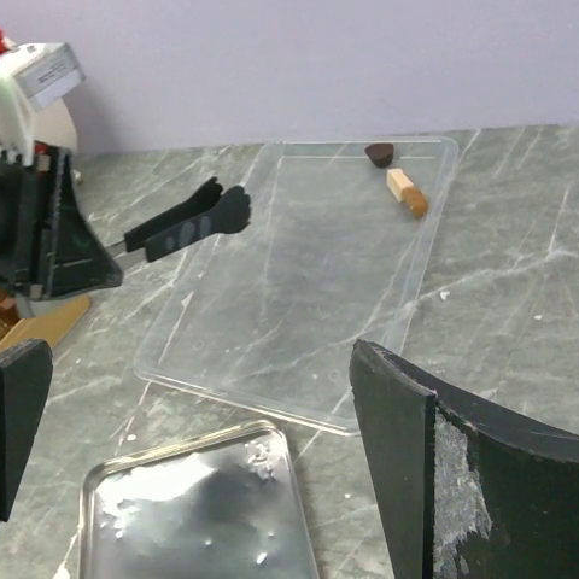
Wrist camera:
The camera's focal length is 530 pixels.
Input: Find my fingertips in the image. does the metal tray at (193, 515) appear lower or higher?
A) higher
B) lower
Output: B
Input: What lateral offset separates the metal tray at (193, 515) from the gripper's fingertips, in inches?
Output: left: 0.6 inches
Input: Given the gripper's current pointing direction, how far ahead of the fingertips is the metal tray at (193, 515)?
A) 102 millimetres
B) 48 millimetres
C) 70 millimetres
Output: B
